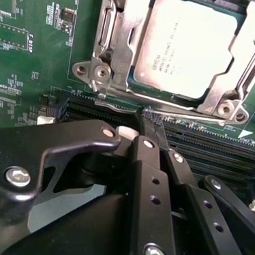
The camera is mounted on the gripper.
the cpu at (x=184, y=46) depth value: 12.7 cm.
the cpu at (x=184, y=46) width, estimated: 4.3 cm.
